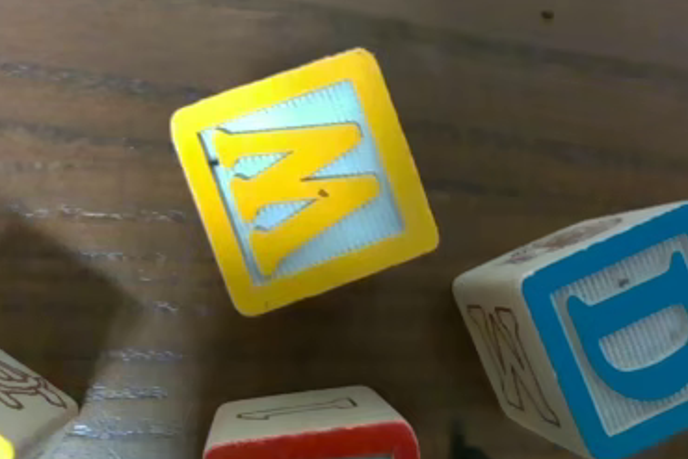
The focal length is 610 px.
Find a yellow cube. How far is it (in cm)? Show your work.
Location: (291, 145)
Edges: (267, 79), (341, 283)
Size in the image = √((341 − 267)² + (283 − 79)²) = 217 px
True size ≈ 3.0 cm
Distance = focal length × true size / size in the image = 610 × 3.0 / 217 = 8.4 cm
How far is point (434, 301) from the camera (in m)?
0.115
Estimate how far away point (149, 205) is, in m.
0.111
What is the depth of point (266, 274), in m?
0.082
